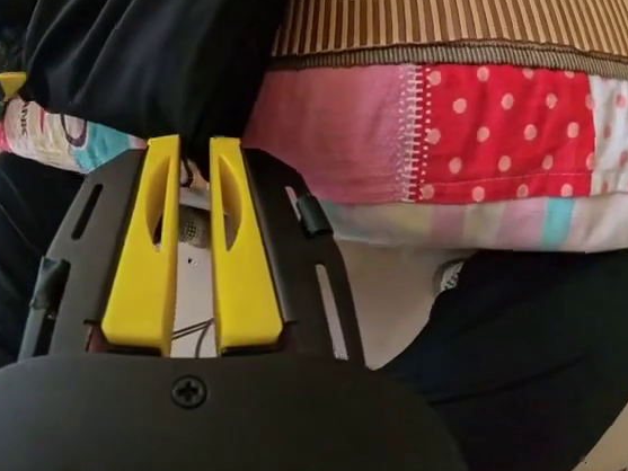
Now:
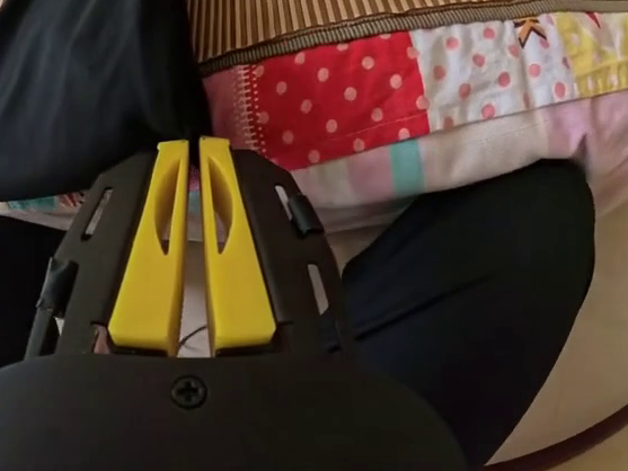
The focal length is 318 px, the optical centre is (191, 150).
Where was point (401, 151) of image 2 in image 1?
[557, 207]
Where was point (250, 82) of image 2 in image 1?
[423, 89]
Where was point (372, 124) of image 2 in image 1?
[541, 171]
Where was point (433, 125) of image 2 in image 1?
[594, 188]
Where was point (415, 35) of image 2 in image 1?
[593, 82]
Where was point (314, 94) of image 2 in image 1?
[493, 121]
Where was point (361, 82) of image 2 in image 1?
[542, 122]
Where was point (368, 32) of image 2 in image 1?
[554, 63]
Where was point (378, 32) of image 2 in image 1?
[563, 67]
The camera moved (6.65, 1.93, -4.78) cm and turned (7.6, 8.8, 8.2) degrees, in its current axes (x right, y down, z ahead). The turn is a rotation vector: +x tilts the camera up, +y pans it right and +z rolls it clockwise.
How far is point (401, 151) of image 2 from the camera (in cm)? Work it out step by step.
Same point in image 1: (557, 207)
Lens distortion: too large to triangulate
Depth ≈ 18.7 cm
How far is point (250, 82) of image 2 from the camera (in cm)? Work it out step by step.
Same point in image 1: (423, 89)
Lens distortion: too large to triangulate
Depth ≈ 23.8 cm
